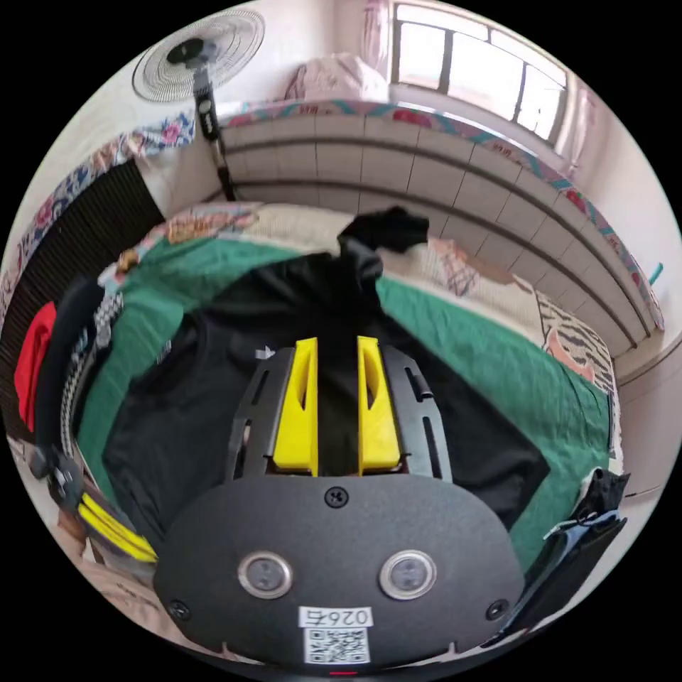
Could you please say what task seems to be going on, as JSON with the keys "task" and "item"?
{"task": "folding or arranging clothes", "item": "black garment"}
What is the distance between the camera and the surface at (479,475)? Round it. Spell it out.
Twenty-six centimetres.
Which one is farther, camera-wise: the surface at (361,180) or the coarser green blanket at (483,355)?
The surface at (361,180).
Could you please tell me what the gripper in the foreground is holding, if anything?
Nothing; its jaws look empty.
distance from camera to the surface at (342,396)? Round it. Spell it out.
Thirty-four centimetres.
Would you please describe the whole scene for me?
A gripper with two yellow fingers is held over a dark garment spread on a green cloth, which lies on a bed with patterned bedding. More fabric items are stacked to the left and right, and another set of yellow fingers is visible at the lower left. A fan stands in the back left and a bright window is at the upper right.
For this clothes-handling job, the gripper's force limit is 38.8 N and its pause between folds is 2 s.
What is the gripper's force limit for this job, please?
The gripper's force limit is 38.8 N.
